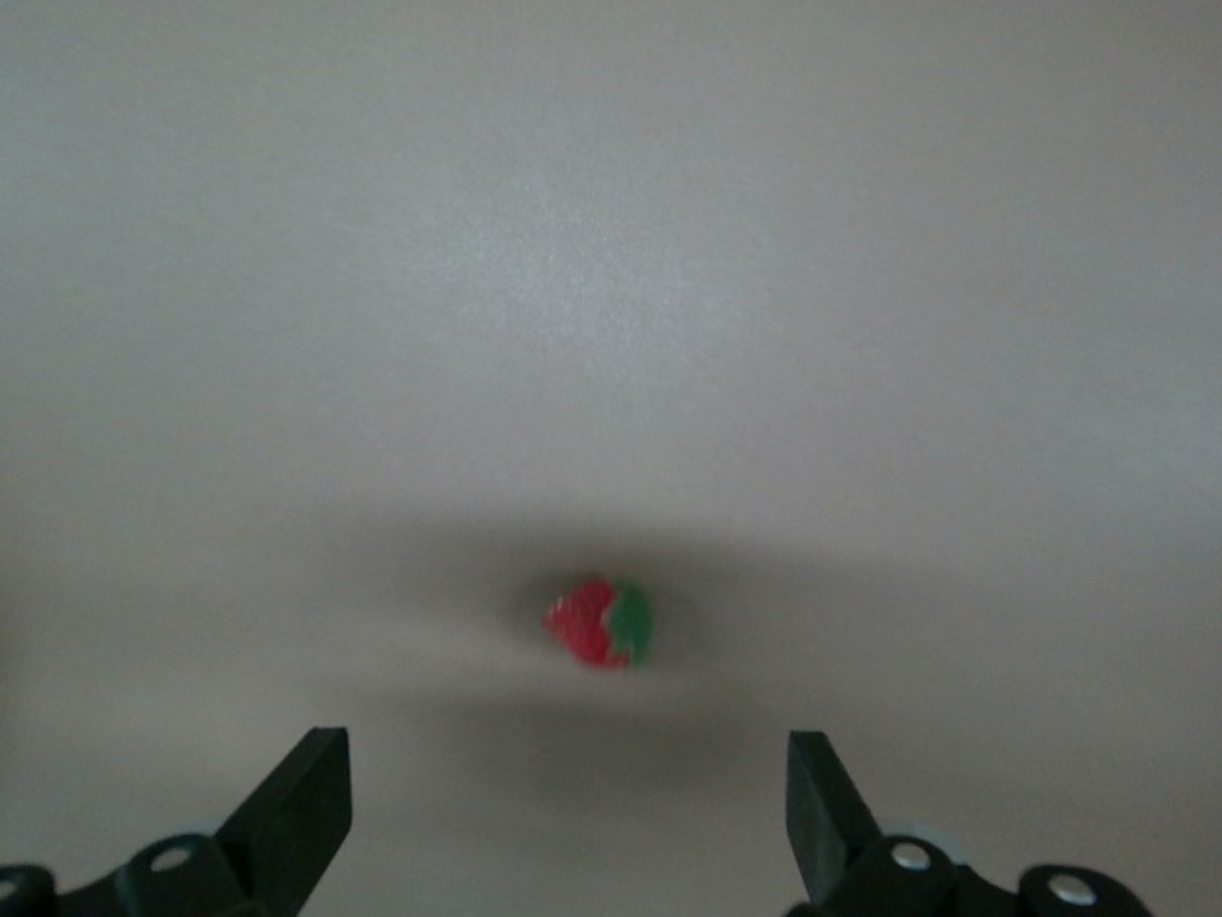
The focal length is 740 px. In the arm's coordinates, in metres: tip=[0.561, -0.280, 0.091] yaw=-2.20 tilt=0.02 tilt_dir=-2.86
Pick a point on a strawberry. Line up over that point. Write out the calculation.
Strawberry: pixel (600, 621)
Spot straight below the gripper: (581, 632)
Error right in the image ≈ 0.006 m
Error up in the image ≈ 0.003 m
Image right, in the arm's axes = (cos(yaw), sin(yaw)) = (cos(-2.20), sin(-2.20)) = (-0.589, -0.808)
Image up, in the arm's axes = (-sin(yaw), cos(yaw)) = (0.808, -0.589)
Move = error right * image right + error up * image up = 0.006 * (-0.589, -0.808) + 0.003 * (0.808, -0.589) = (-0.001, -0.007) m
Goal = tip + move = (0.561, -0.280) + (-0.001, -0.007) = (0.560, -0.287) m
Distance to move = sqrt((-0.001)^2 + (-0.007)^2) = 0.007 m
Lined up before moving (within 0.02 m)? 0.007 < 0.02, so yes
